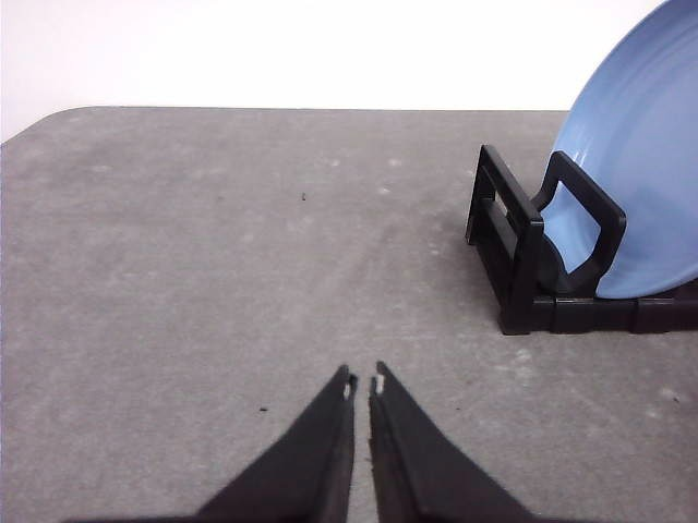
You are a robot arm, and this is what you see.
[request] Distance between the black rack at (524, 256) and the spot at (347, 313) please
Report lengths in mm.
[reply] 116 millimeters.
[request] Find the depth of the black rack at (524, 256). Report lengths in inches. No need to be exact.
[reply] 11 inches.
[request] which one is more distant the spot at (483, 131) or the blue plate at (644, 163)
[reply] The spot at (483, 131).
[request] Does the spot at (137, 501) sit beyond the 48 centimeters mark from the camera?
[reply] Nope.
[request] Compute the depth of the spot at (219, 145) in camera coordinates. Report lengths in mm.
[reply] 577 millimeters.
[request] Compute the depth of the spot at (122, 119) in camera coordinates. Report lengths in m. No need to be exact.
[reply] 0.65 meters.
